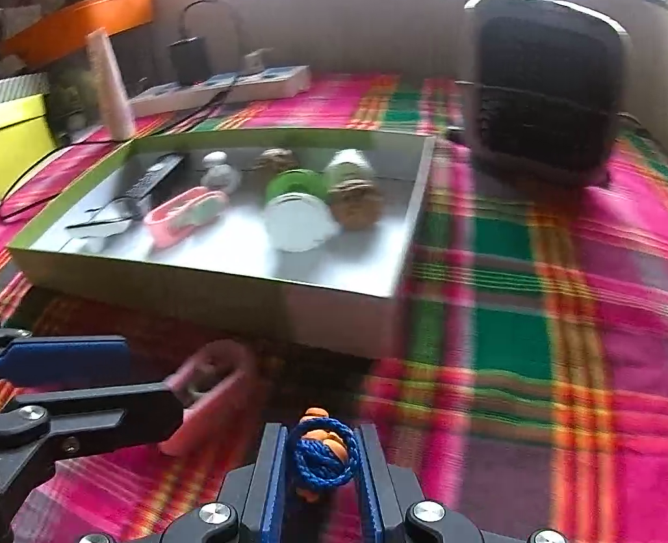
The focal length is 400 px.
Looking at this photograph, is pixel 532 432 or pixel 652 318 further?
pixel 652 318

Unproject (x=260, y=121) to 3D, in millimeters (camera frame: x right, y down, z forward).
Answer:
(-71, -151, 375)

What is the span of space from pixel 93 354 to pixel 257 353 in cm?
6.8

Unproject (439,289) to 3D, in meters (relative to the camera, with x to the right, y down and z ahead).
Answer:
(0.049, 0.008, 0.182)

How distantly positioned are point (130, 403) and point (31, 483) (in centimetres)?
4.0

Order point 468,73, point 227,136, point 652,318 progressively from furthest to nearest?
point 227,136, point 468,73, point 652,318

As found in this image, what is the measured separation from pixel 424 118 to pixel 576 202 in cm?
17.4

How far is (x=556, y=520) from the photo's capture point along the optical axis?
0.098m

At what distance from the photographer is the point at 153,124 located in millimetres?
448

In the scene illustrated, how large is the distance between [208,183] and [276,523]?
0.223 meters

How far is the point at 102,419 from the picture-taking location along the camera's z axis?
88mm

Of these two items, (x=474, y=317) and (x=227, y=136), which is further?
(x=227, y=136)

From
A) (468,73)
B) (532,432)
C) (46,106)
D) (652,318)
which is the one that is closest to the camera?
(532,432)

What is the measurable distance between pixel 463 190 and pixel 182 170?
0.659ft

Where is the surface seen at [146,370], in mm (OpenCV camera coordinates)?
(-83, 41, 159)

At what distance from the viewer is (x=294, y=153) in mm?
266

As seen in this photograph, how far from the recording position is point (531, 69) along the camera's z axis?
8.37 inches

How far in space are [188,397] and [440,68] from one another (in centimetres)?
57.8

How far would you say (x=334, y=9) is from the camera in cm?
52.4

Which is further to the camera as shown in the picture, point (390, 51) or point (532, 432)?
point (390, 51)

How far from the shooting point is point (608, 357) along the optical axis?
145 millimetres

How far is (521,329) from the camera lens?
0.161 metres

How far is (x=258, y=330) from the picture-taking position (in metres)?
0.163
